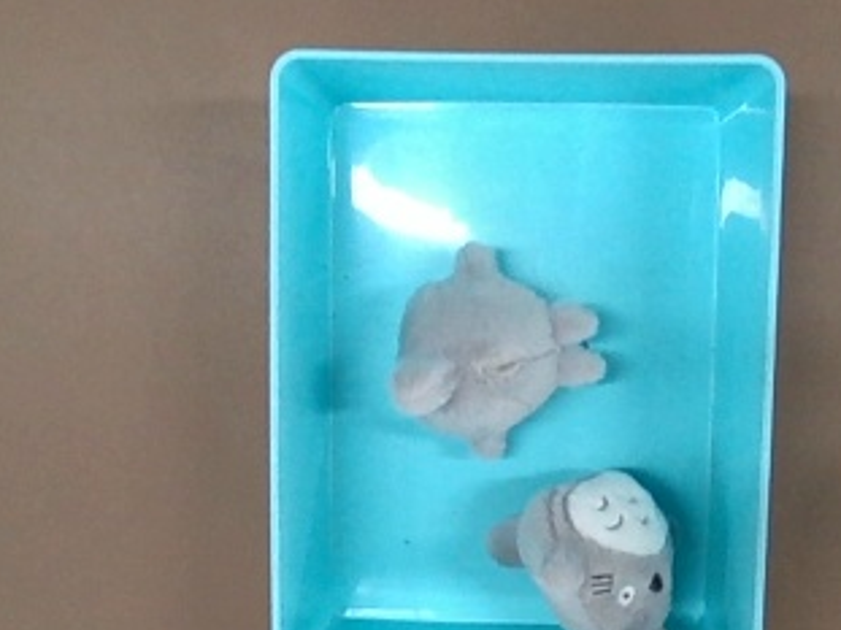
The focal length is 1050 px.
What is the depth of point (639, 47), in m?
0.58
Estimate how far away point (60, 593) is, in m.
0.62
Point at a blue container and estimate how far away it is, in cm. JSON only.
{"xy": [615, 174], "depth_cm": 59.3}
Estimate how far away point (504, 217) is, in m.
0.60
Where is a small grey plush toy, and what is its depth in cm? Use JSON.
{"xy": [482, 358], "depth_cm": 52.9}
